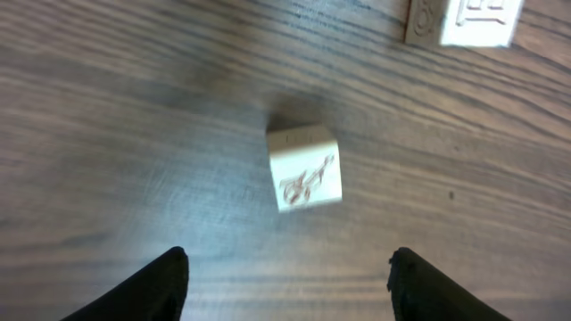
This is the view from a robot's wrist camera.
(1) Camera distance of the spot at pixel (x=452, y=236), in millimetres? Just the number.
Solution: 191
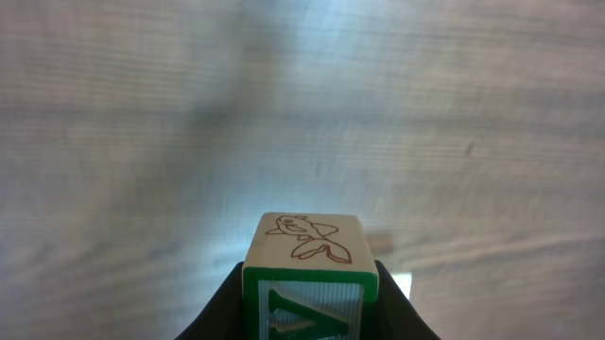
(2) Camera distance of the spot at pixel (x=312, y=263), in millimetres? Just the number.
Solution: 73
